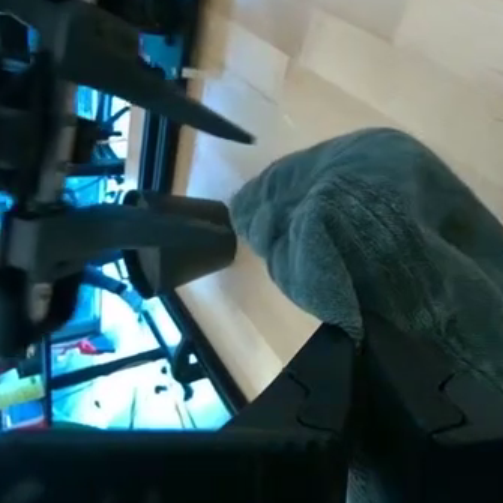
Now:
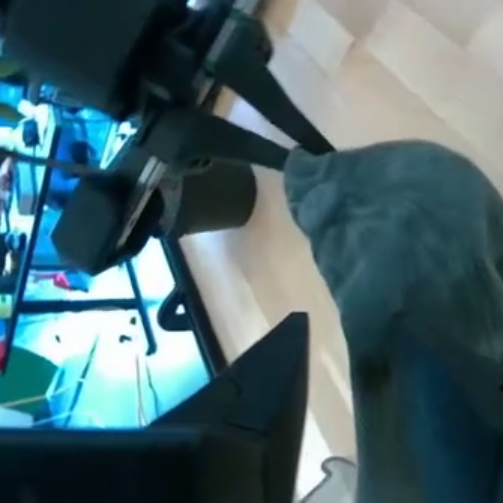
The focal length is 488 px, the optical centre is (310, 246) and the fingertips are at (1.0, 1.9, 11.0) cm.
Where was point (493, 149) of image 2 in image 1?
[445, 138]
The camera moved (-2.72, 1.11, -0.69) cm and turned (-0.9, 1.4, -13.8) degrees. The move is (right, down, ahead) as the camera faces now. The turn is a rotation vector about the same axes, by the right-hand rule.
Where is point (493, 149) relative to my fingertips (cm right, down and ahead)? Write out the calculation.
Match in image 1: (445, 138)
Lens distortion: small
Corrected for the turn = (445, 138) rotated by (0.9, -1.4, 13.8) degrees = (455, 165)
Parallax in x = 455 - 493 = -38 px
Pixels from centre = 455 - 310 = 145 px
Depth = (focal length × move right - pixels from centre × move ahead) / parallax = (488 × (-2.72) - 145 × (-0.69)) / (-38) = (-1327.36 - (-100.05)) / (-38) = -1227.31 / (-38) = 32.3 cm
Right of the camera = (x - centre x) × depth / focal length = (493 - 310) × 32.3 / 488 = 12.1 cm
Down from the camera = (y - centre y) × depth / focal length = (149 - 246) × 32.3 / 488 = -6.4 cm
From the fingertips = (right, down, depth) - fingertips = (12.1, -6.4, 32.3) - (1.0, 1.9, 11.0) = (11.1, -8.3, 21.3) cm
Is that point where the fingertips would close? no
